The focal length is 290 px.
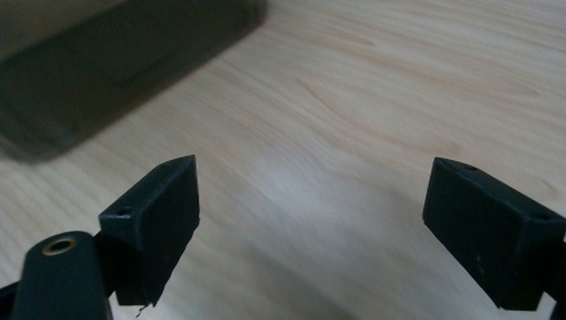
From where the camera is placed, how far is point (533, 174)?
0.445 ft

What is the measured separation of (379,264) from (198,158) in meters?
0.101

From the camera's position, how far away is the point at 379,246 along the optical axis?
122 millimetres

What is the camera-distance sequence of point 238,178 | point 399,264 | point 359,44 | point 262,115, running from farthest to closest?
point 359,44 → point 262,115 → point 238,178 → point 399,264

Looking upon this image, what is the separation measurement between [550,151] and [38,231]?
0.819 feet

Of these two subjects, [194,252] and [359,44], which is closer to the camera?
[194,252]

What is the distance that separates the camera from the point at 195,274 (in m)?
0.120

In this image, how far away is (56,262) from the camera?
0.177ft

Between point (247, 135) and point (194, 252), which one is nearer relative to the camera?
point (194, 252)

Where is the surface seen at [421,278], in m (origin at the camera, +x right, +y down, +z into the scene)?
(0.055, 0.047, 0.114)

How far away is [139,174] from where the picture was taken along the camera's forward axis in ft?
0.490

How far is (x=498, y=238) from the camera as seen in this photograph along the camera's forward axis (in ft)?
0.219

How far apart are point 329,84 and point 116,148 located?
128 millimetres

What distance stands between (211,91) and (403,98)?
11.6 cm

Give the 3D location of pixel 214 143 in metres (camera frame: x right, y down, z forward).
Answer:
(-0.037, -0.009, 0.158)

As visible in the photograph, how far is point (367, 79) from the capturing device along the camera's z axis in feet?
0.587

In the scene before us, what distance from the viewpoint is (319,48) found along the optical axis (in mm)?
199
